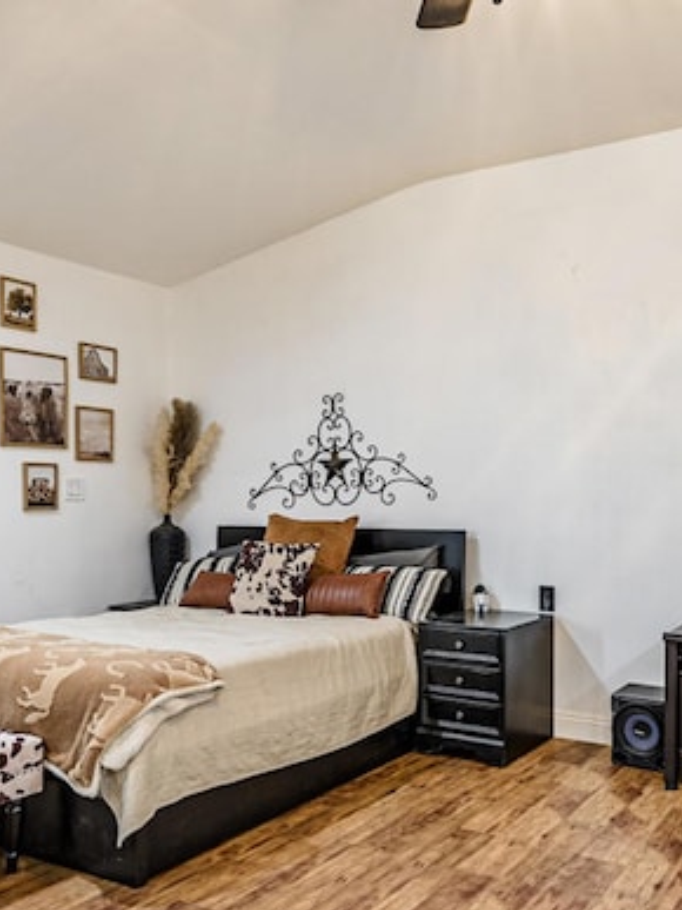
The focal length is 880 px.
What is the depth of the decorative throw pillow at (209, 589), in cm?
457.4
